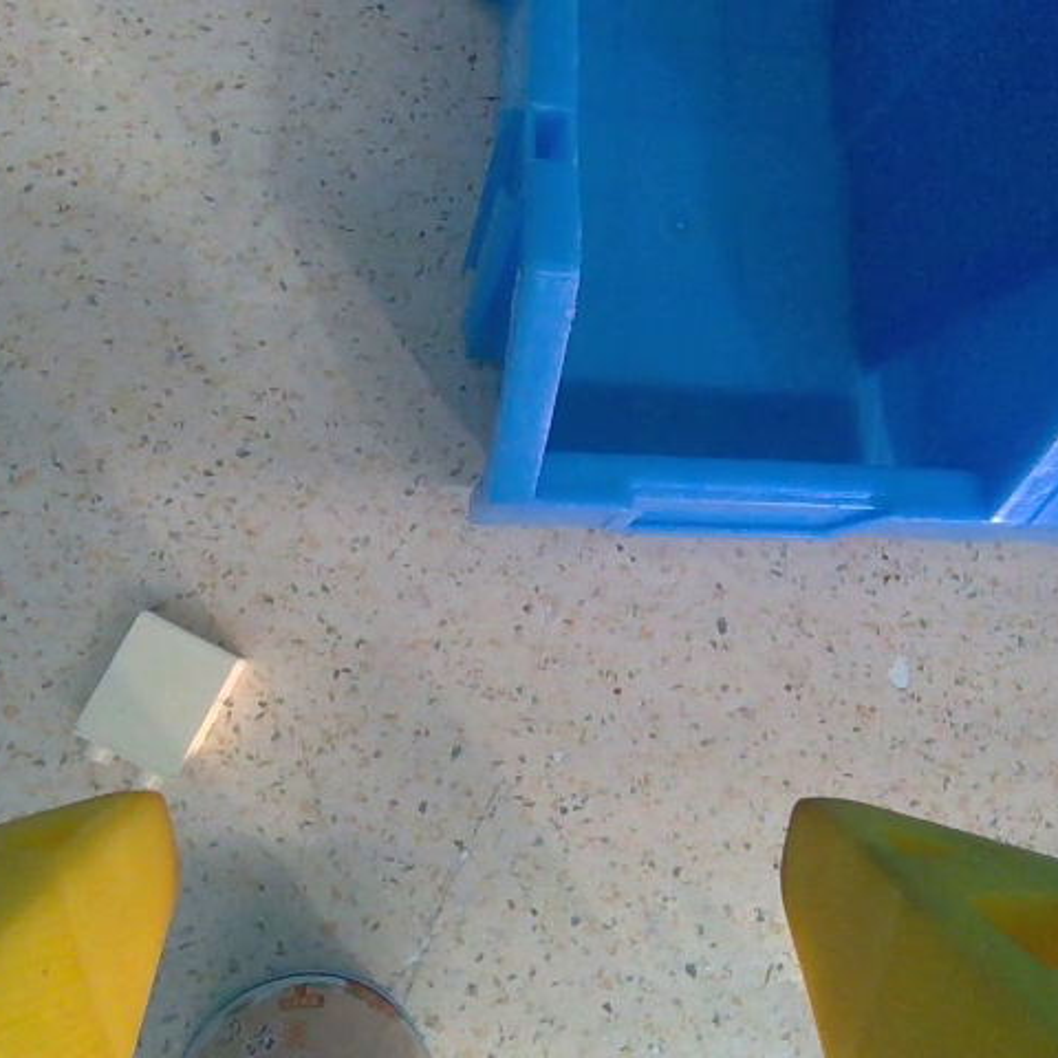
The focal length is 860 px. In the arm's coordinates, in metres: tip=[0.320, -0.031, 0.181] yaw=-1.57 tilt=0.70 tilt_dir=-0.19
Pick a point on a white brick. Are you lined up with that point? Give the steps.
White brick: pixel (162, 695)
Where the gripper would land if it went straight down: (390, 759)
Offset right in the image ≈ -0.065 m
Offset up in the image ≈ 0.017 m
Image right, in the arm's axes = (cos(yaw), sin(yaw)) = (cos(-1.57), sin(-1.57)) = (0.001, -1.000)
Image up, in the arm's axes = (-sin(yaw), cos(yaw)) = (1.000, 0.001)
Move = offset right · image right + offset up · image up = -0.065 · (0.001, -1.000) + 0.017 · (1.000, 0.001) = (0.017, 0.065) m
Goal = tip + move = (0.320, -0.031) + (0.017, 0.065) = (0.337, 0.034) m
Distance to move = √(0.017² + 0.065²) = 0.067 m
Lined up (within 0.02 m)? 0.067 ≥ 0.02, so no
